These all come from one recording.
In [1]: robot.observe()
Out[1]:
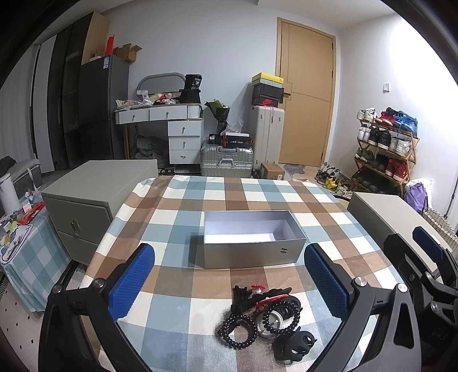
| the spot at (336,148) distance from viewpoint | 2109 mm |
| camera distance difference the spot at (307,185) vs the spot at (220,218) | 305 mm |
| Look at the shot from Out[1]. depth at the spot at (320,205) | 525 mm |
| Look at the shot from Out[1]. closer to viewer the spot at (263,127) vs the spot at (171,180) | the spot at (171,180) |
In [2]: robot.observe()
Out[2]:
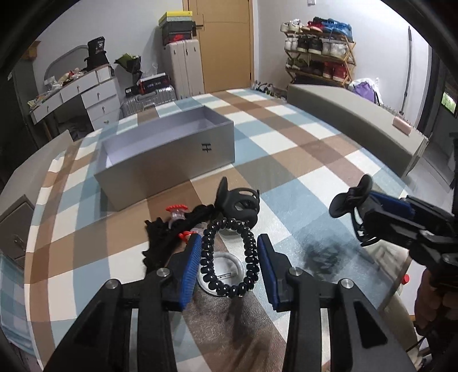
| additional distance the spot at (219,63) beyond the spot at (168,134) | 1519 mm |
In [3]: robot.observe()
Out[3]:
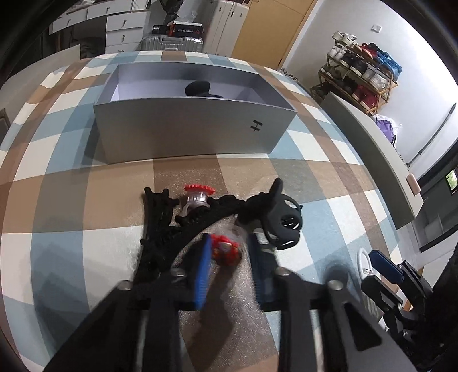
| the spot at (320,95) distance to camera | 1278 mm |
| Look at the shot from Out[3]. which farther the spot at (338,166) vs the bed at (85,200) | the spot at (338,166) |
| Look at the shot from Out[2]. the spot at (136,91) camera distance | 1147 mm |
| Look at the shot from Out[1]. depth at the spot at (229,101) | 1930 mm |
